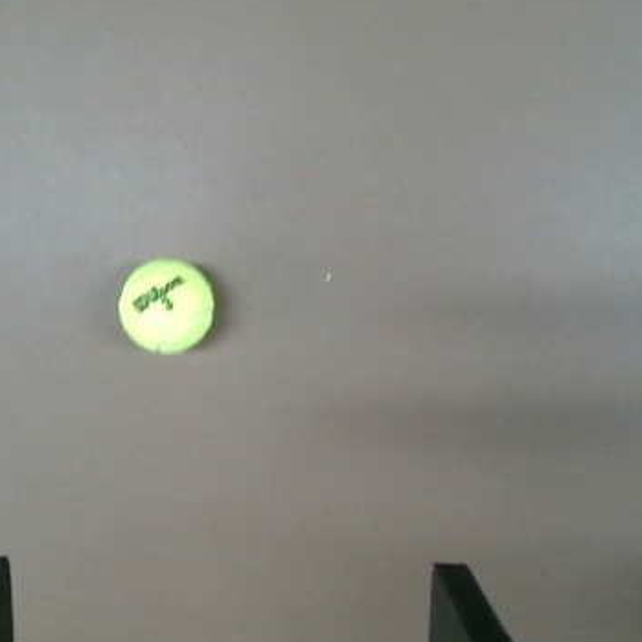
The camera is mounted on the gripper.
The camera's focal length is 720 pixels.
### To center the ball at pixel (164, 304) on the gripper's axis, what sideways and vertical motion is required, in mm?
Aligning the claw with the ball at pixel (164, 304) in the tool frame takes 62 mm to the left and 53 mm up.

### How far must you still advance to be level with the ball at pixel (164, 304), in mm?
That'd be 343 mm.

